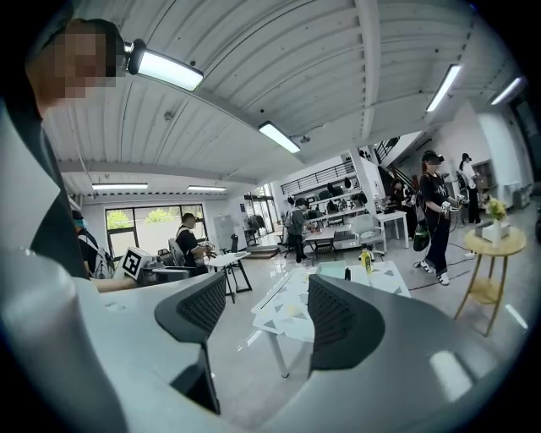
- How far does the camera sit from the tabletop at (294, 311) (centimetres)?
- Roughly 54.9 cm.
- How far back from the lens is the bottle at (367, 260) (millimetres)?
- I'd estimate 644 mm.
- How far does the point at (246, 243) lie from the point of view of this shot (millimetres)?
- That's 5153 mm.
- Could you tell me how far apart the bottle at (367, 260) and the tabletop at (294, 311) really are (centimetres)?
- They're about 52.4 cm apart.
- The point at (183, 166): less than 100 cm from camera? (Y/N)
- N
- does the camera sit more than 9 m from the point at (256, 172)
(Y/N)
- N
